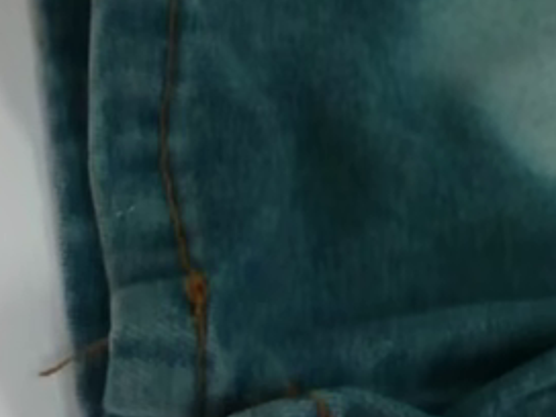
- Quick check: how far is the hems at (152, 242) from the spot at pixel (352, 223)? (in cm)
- 4.3 cm.
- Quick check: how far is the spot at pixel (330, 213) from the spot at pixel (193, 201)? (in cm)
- 3.1 cm.
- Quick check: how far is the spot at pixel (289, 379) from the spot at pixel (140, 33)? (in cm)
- 6.9 cm.
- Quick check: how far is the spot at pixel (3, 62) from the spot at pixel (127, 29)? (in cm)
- 2.2 cm.
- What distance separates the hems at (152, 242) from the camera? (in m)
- 0.217 m.
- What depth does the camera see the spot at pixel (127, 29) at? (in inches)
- 9.0 in.
